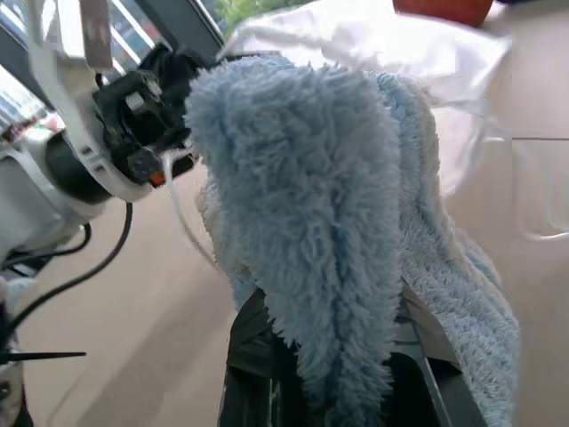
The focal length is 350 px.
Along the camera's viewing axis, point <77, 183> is 21cm out.
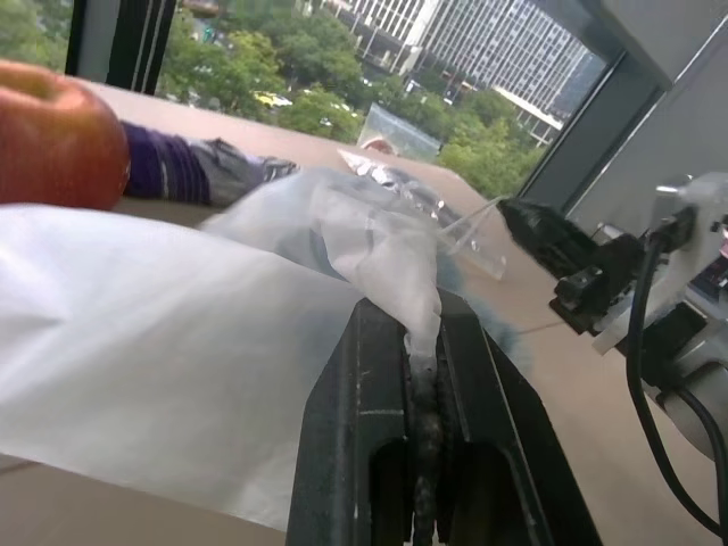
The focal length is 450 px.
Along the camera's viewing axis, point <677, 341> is 25cm out.
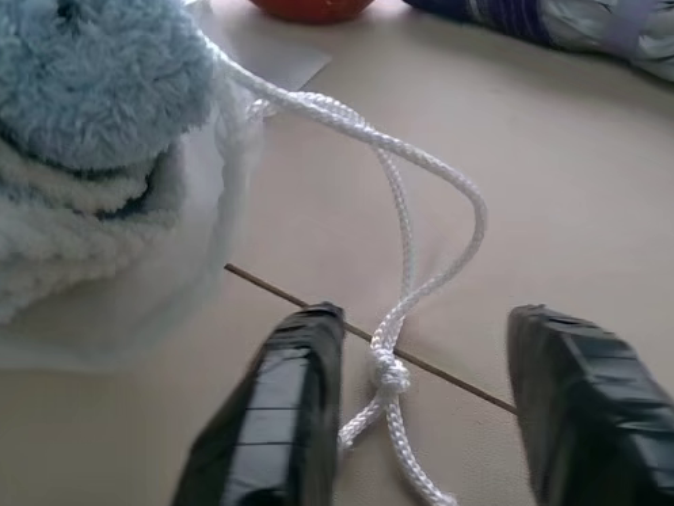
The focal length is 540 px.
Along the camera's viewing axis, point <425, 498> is 11cm out.
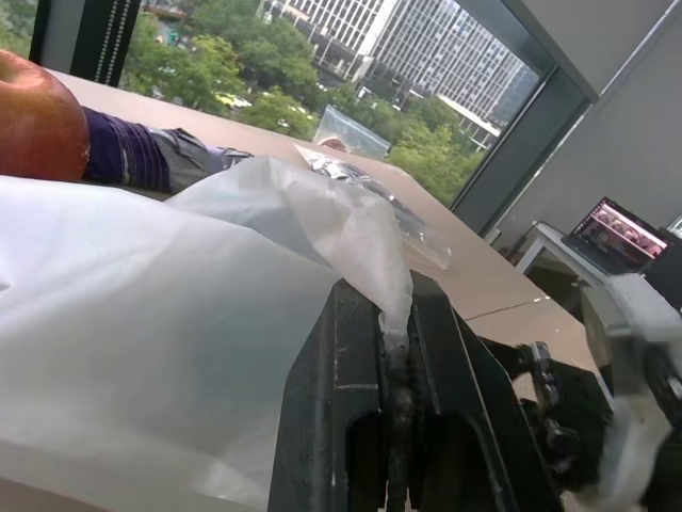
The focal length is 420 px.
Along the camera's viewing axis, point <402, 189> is 80cm out.
